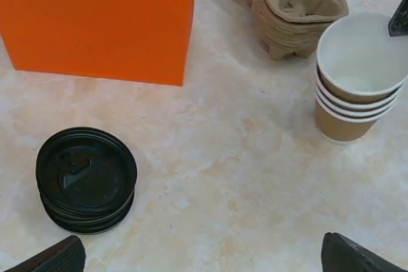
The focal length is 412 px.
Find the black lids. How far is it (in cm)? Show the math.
Location: (85, 179)
Endpoints: (86, 127), (86, 233)
Size in the image = 233 - 127 = 106 px
True size: about 10.3 cm
Distance = focal length * true size / size in the image = 412 * 10.3 / 106 = 40.0 cm
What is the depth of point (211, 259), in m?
0.42
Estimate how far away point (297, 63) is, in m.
0.56
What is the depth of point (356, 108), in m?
0.41
